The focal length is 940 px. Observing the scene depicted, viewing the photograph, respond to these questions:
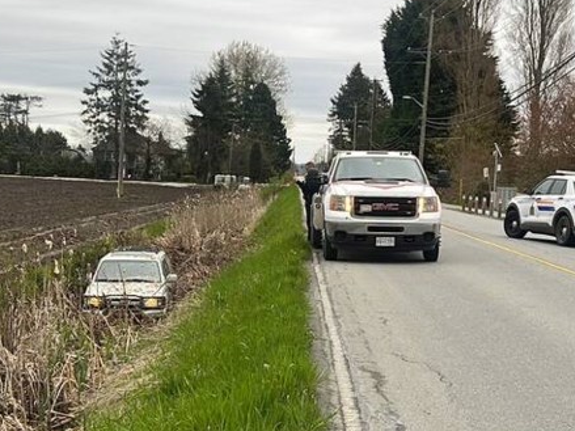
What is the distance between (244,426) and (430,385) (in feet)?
7.97

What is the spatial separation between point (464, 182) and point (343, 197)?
147 feet

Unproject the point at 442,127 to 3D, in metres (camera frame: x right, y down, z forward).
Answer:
(12.25, -6.94, 73.89)

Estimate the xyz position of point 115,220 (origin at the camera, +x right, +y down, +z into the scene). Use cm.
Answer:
(-746, 25, 4152)

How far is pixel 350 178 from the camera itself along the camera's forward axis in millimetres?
18174

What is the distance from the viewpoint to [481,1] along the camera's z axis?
61.5 m

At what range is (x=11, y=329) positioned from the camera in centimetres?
1068

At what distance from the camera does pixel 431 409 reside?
22.8 ft

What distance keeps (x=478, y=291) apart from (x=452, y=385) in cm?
591

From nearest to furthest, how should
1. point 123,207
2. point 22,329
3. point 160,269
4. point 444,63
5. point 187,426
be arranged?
1. point 187,426
2. point 22,329
3. point 160,269
4. point 123,207
5. point 444,63

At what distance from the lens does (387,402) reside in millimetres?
7163

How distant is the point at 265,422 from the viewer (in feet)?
19.2

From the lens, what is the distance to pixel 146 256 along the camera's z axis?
1755cm

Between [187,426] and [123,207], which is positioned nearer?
[187,426]

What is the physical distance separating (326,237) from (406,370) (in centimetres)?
944

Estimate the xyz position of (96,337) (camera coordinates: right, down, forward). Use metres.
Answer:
(-2.64, 1.69, 13.11)

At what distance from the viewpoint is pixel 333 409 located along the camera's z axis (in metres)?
6.84

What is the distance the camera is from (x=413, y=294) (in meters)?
13.3

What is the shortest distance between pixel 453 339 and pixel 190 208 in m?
22.8

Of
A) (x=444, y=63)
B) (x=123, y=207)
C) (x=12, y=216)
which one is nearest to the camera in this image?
(x=12, y=216)

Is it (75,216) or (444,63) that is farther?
(444,63)

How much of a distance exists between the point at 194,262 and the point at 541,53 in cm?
4017
